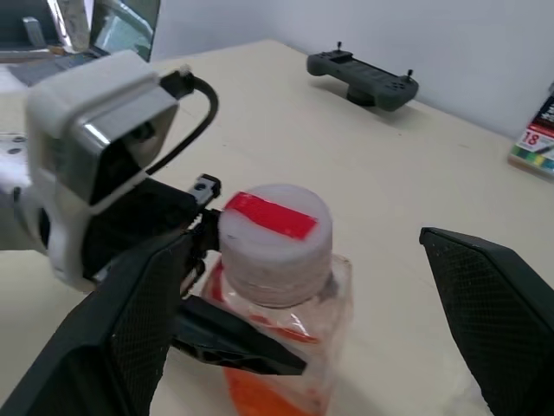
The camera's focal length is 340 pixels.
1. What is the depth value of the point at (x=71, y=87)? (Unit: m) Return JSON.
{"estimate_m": 0.108}
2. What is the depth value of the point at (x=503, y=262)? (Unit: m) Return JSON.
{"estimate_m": 0.073}
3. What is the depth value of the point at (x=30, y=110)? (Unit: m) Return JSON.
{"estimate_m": 0.108}
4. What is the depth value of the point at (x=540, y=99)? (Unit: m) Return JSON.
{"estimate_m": 0.526}
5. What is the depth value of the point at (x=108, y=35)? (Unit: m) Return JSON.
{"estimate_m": 1.036}
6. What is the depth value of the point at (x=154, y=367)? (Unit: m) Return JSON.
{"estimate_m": 0.072}
